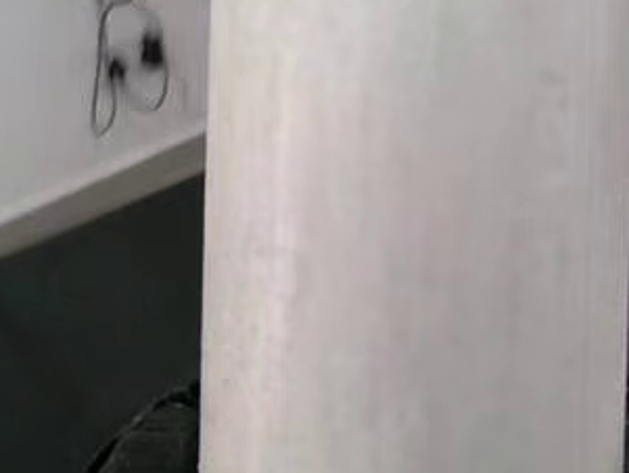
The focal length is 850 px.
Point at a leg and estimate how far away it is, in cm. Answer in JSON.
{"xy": [412, 291], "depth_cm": 5.9}
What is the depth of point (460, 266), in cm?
5.9
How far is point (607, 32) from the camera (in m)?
0.06
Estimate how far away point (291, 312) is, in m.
0.06
